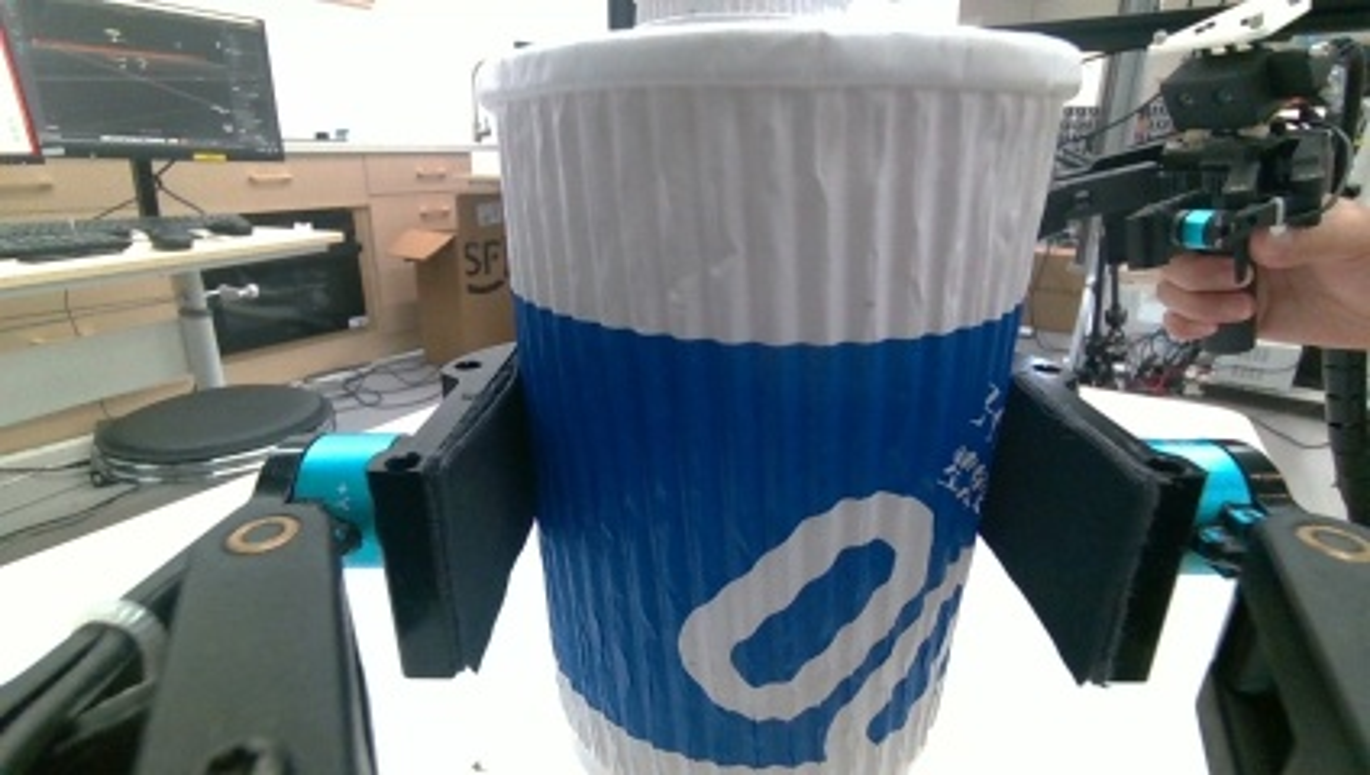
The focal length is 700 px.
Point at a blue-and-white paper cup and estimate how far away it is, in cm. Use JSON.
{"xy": [777, 175], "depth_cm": 5.9}
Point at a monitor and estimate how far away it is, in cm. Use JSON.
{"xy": [150, 72], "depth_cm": 147.8}
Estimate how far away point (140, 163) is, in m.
1.544
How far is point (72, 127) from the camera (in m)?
1.394
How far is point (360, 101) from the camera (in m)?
2.871
